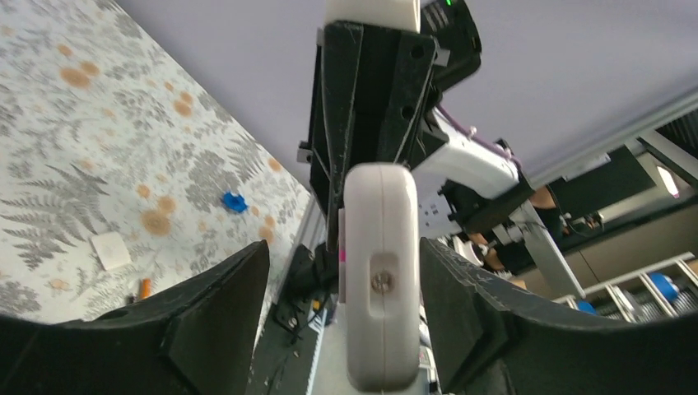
In terms of distance from the camera, by what margin does pixel (213, 116) exceed pixel (388, 224)?
1. 140.5 cm
2. 67.5 cm
3. 292.3 cm
2.
How far away does pixel (356, 252) sit from the point where this was shot?
1. 5.1 cm
2. 9.8 cm
2.
Give the depth of pixel (55, 225) relative to the camera.
1. 42.5 cm
2. 20.8 cm
3. 10.2 cm
4. 5.0 cm
1.
Could you estimate how far pixel (197, 96) is from the camera?
1. 18.9 cm
2. 76.4 cm
3. 9.4 cm
4. 38.0 cm
2.
is the camera less than 40 cm away from pixel (42, 55)
1. No
2. Yes
1.
Find the distance between pixel (43, 114) and pixel (197, 96).
1. 18.9 cm
2. 31.5 cm
2.
How far is pixel (42, 55) to pixel (388, 224)?
1. 239.2 cm
2. 67.6 cm
3. 127.1 cm
2.
